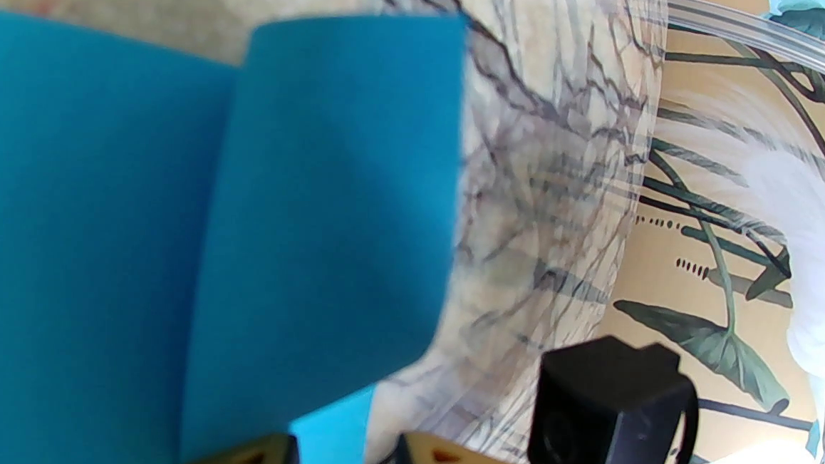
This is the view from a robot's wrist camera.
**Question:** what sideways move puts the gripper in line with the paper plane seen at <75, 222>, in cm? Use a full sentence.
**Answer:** To line the gripper up with the paper plane seen at <75, 222>, it needs to move 2.6 cm to the left.

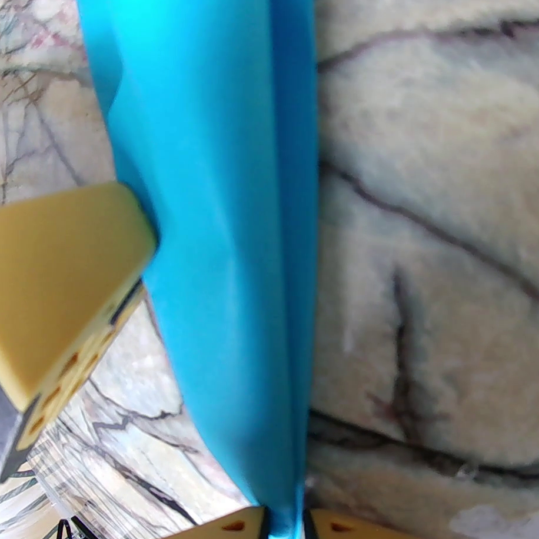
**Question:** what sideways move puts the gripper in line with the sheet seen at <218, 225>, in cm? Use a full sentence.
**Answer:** To line the gripper up with the sheet seen at <218, 225>, it needs to move 1.4 cm to the left.

